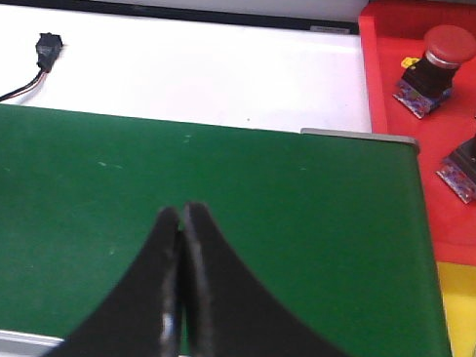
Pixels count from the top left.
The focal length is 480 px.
* **the red tray at (395,124) approach depth from the jaw tips:** 11 in
* **side shift to align with the red tray at (395,124):** right: 7 in
